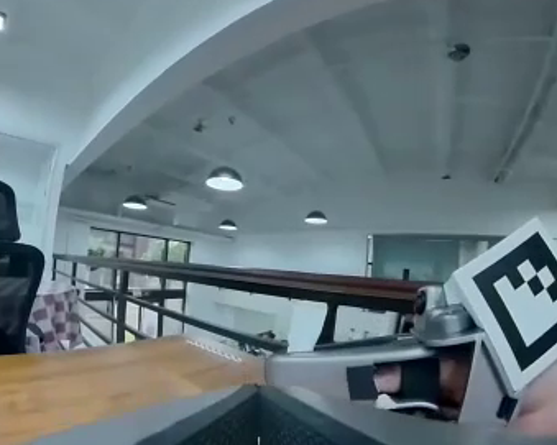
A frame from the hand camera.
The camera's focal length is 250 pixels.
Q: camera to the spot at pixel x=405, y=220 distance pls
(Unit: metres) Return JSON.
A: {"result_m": 5.992}
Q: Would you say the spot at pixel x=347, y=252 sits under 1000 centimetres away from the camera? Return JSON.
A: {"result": true}
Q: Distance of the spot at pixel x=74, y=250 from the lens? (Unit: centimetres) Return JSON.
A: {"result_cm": 475.2}
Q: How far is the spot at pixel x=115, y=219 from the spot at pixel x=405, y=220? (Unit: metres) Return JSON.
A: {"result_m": 7.112}
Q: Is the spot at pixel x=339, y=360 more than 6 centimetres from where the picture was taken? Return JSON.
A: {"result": true}
